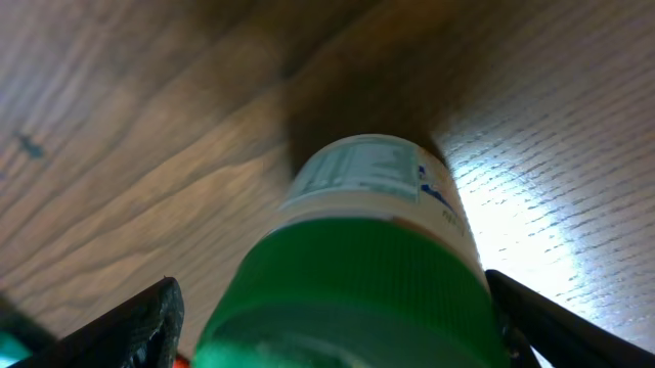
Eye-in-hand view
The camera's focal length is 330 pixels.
Depth estimate for the spot at column 68, row 209, please. [millimeters] Just the number.
180

camera to the spot at column 643, row 105 distance pls
[millimeters] Just the number.
104

How far does the spot at column 617, row 305 lie from the point of view of this shot? [millimeters] Just the number.
135

I need to know which of the spot at column 33, row 333 and the spot at column 590, row 144 is farther from the camera.
spot at column 33, row 333

Need depth of the spot at column 406, row 106 from the camera. [millimeters] Just the number.
119

For the log: distance between the spot at column 617, row 305 and the spot at column 590, row 144? [millimeters] Just the number.
74

What distance separates the spot at column 460, row 41 from the camera? [millimeters] Just the number.
107

